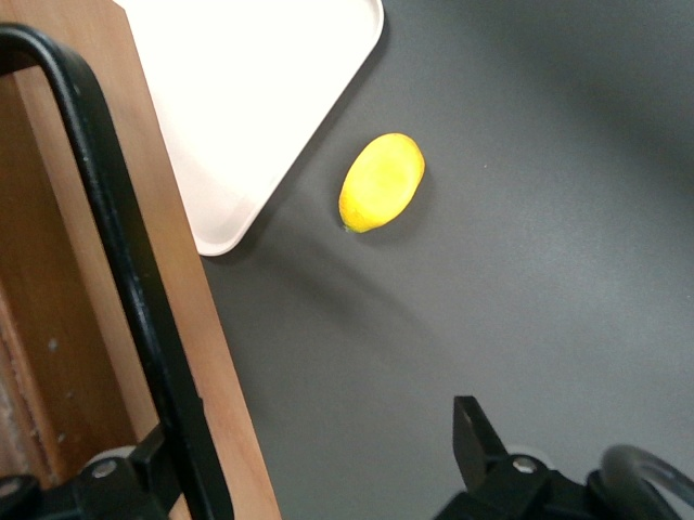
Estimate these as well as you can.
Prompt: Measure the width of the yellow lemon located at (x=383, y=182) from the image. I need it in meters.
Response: I'd estimate 0.053 m.

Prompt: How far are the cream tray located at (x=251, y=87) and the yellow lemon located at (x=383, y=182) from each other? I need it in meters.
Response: Somewhere around 0.147 m.

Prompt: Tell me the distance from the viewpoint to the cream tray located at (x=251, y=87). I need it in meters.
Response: Close to 0.357 m.

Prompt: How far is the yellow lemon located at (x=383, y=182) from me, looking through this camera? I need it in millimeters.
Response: Roughly 320 mm.

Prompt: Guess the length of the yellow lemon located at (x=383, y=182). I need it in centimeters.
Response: Roughly 8.7 cm at its longest.

